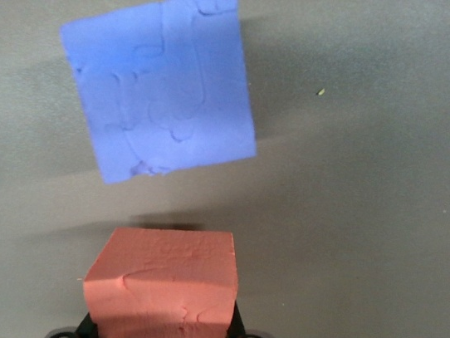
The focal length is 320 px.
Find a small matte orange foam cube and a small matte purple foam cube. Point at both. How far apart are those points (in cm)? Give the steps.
Small matte orange foam cube: pixel (163, 320), depth ≈ 12.6 cm
Small matte purple foam cube: pixel (160, 86), depth ≈ 11.4 cm
Difference in the image plane ≈ 8.7 cm
Depth difference = 12.6 − 11.4 = 1.2 cm
Straight-line distance = √(difference in the image plane² + depth difference²) = √(8.7² + 1.2²) = 8.8 cm
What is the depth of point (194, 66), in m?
0.113
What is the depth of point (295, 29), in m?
0.161
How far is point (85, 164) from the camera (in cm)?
18.4
